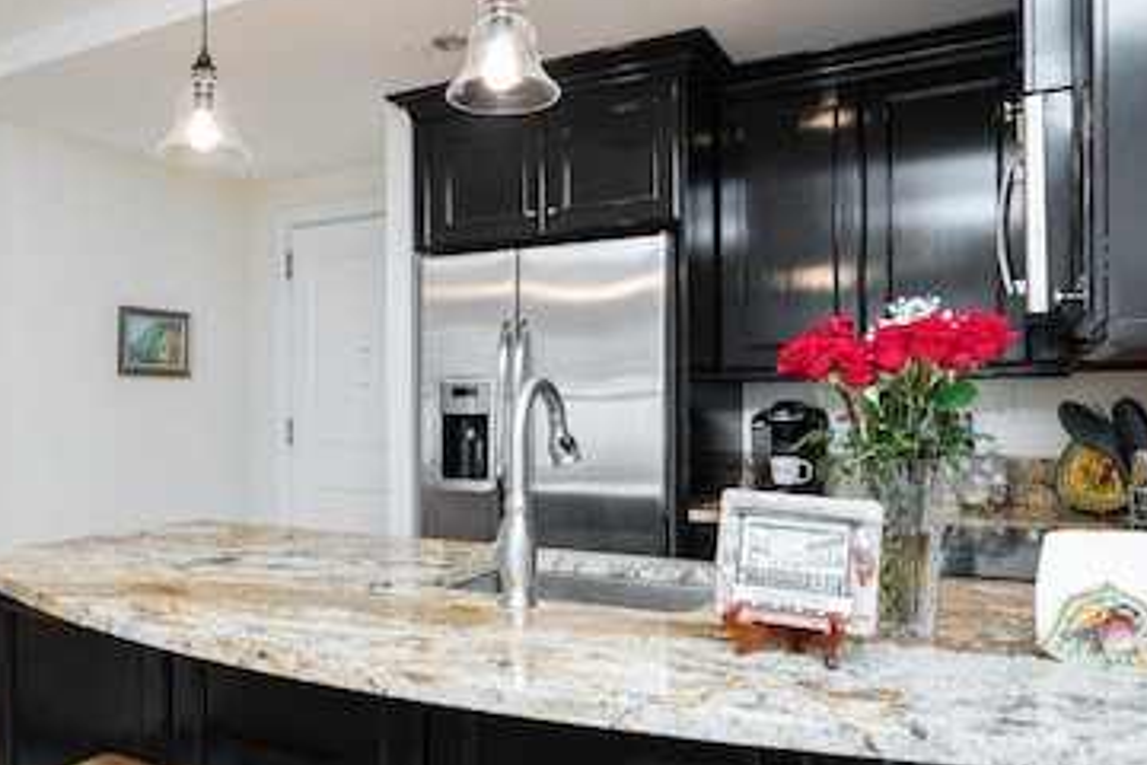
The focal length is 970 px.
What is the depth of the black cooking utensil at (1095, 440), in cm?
169.3
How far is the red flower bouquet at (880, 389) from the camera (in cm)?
131.5
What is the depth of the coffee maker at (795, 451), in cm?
328.3
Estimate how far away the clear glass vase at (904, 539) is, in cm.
134.6
